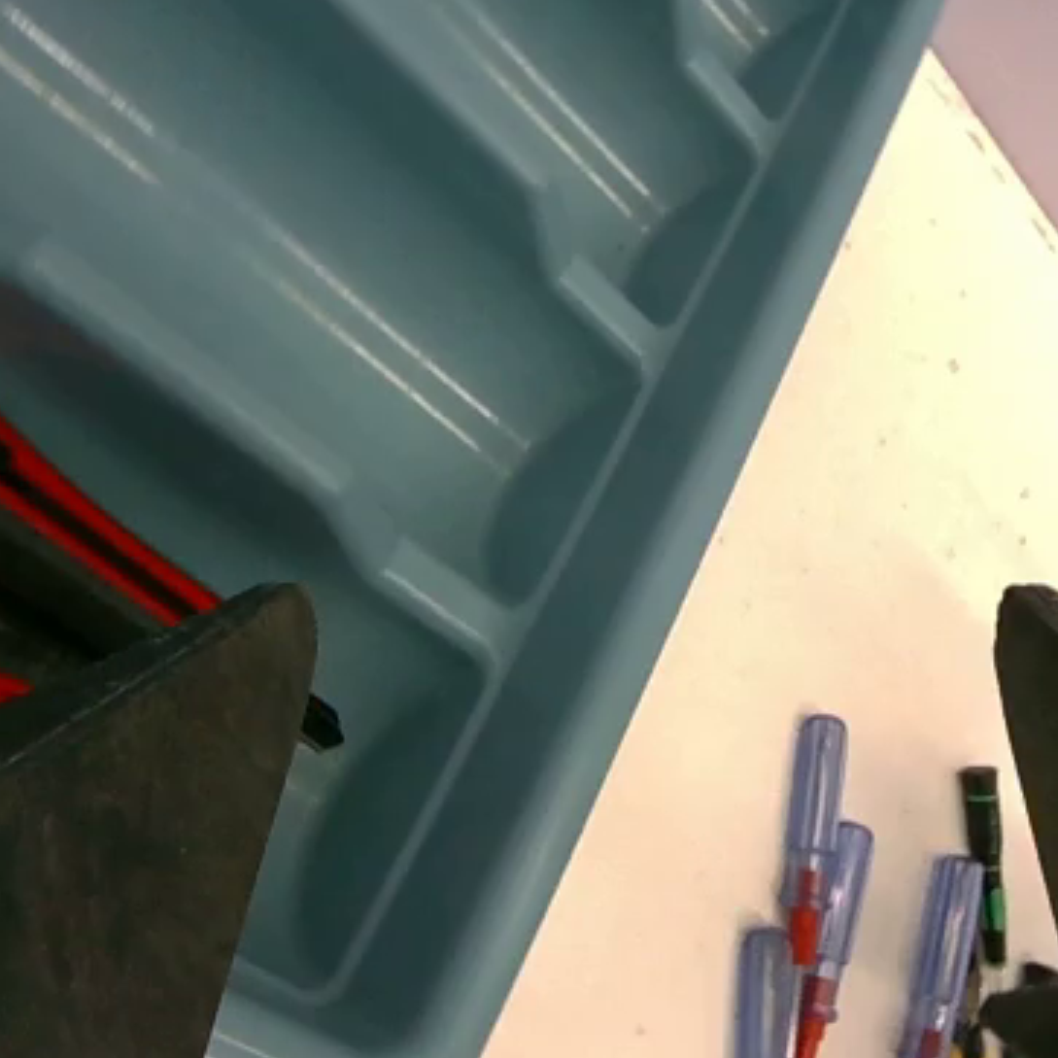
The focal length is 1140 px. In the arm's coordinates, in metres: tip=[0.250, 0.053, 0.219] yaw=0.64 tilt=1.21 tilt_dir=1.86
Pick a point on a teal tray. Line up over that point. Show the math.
Teal tray: pixel (368, 144)
Going straight down, the gripper lands at: (132, 654)
Error right in the picture ≈ 0.045 m
Error up in the picture ≈ 0.155 m
Picture right, in the arm's axes = (cos(yaw), sin(yaw)) = (cos(0.64), sin(0.64)) = (0.802, 0.597)
Picture up, in the arm's axes = (-sin(yaw), cos(yaw)) = (-0.597, 0.802)
Move = error right × picture right + error up × picture up = 0.045 × (0.802, 0.597) + 0.155 × (-0.597, 0.802) = (-0.056, 0.151) m
Goal = tip + move = (0.250, 0.053) + (-0.056, 0.151) = (0.194, 0.204) m
Length of the move = √((-0.056)² + 0.151²) = 0.161 m
Lined up to begin with (within 0.02 m)? 0.161 ≥ 0.02, so no
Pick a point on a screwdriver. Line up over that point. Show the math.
Screwdriver: pixel (820, 756)
Going straight down, the gripper lands at: (132, 654)
Error right in the picture ≈ 0.277 m
Error up in the picture ≈ -0.039 m
Picture right, in the arm's axes = (cos(yaw), sin(yaw)) = (cos(0.64), sin(0.64)) = (0.802, 0.597)
Picture up, in the arm's axes = (-sin(yaw), cos(yaw)) = (-0.597, 0.802)
Move = error right × picture right + error up × picture up = 0.277 × (0.802, 0.597) + (-0.039) × (-0.597, 0.802) = (0.245, 0.134) m
Goal = tip + move = (0.250, 0.053) + (0.245, 0.134) = (0.495, 0.187) m
Length of the move = √(0.245² + 0.134²) = 0.279 m
Lined up to begin with (within 0.02 m)? 0.279 ≥ 0.02, so no
